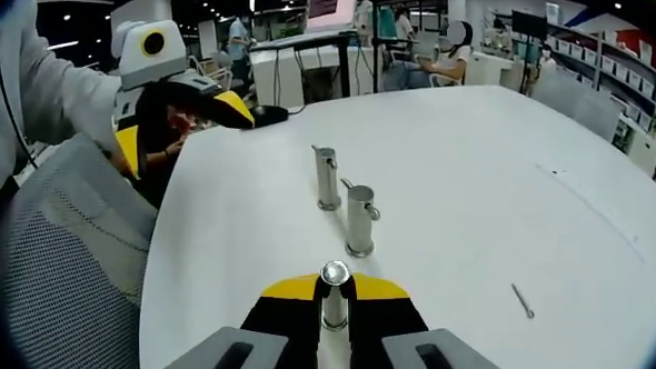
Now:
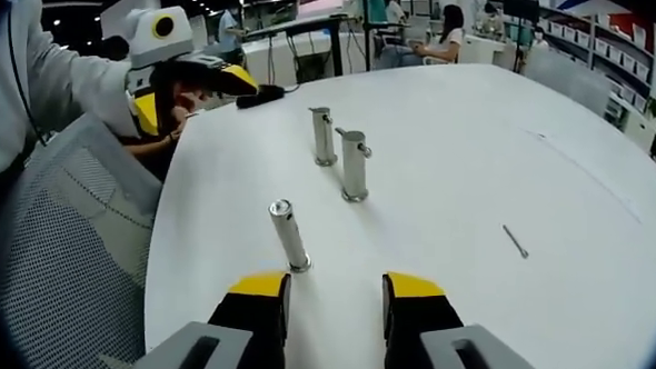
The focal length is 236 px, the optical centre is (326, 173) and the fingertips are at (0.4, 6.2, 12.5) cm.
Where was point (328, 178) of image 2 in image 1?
[331, 224]
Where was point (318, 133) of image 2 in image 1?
[321, 177]
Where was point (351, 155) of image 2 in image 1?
[358, 213]
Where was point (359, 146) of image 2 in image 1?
[366, 205]
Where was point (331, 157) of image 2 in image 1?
[335, 200]
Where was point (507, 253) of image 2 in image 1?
[512, 311]
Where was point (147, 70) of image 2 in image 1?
[135, 92]
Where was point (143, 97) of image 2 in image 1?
[125, 129]
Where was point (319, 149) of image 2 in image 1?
[322, 192]
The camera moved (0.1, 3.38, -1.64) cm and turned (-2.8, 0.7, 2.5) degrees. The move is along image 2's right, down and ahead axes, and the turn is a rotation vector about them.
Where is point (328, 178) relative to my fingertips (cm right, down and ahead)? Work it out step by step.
Match in image 1: (331, 224)
Lens distortion: small
Without the rotation = (331, 224) rotated by (2.8, -0.7, -2.5) degrees = (330, 212)
Disparity in y = 212 - 178 = 34 px
Pixels from centre = 212 - 173 = 39 px
Depth = (focal length * move down - pixels from centre * move ahead) / disparity = (236 * 3.38 - 39 * (-1.64)) / 34 = (797.68 - (-63.96)) / 34 = 861.64 / 34 = 25.3 cm
Right of the camera = (x - centre x) * depth / focal length = (328 - 326) * 25.3 / 236 = 0.2 cm
Down from the camera = (y - centre y) * depth / focal length = (178 - 173) * 25.3 / 236 = 0.5 cm
Offset = (right, down, depth) - fingertips = (0.2, 0.5, 25.3) - (0.4, 6.2, 12.5) = (-0.2, -5.7, 12.8) cm
Between the fingers? no
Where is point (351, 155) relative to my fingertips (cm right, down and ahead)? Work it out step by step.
Match in image 1: (358, 213)
Lens distortion: small
Without the rotation = (358, 213) rotated by (2.8, -0.7, -2.5) degrees = (356, 200)
Disparity in y = 200 - 155 = 45 px
Pixels from centre = 200 - 173 = 27 px
Depth = (focal length * move down - pixels from centre * move ahead) / disparity = (236 * 3.38 - 27 * (-1.64)) / 45 = (797.68 - (-44.28)) / 45 = 841.96 / 45 = 18.7 cm
Right of the camera = (x - centre x) * depth / focal length = (351 - 326) * 18.7 / 236 = 2.0 cm
Down from the camera = (y - centre y) * depth / focal length = (155 - 173) * 18.7 / 236 = -1.4 cm
Offset = (right, down, depth) - fingertips = (2.0, -1.4, 18.7) - (0.4, 6.2, 12.5) = (1.6, -7.6, 6.2) cm
Between the fingers? no
